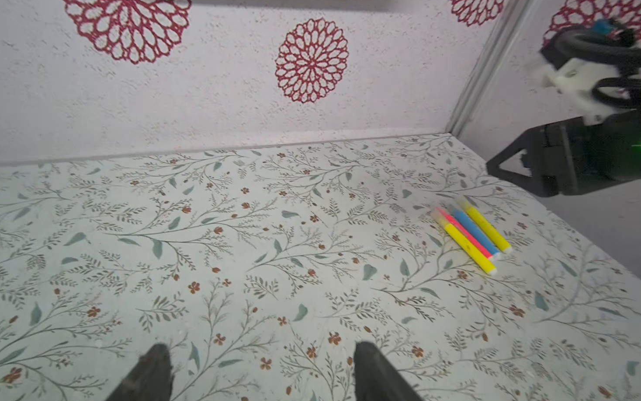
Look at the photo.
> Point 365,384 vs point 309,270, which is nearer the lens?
point 365,384
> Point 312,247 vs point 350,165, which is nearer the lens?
point 312,247
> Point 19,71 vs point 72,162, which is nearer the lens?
point 19,71
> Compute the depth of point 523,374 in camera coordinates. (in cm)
42.0
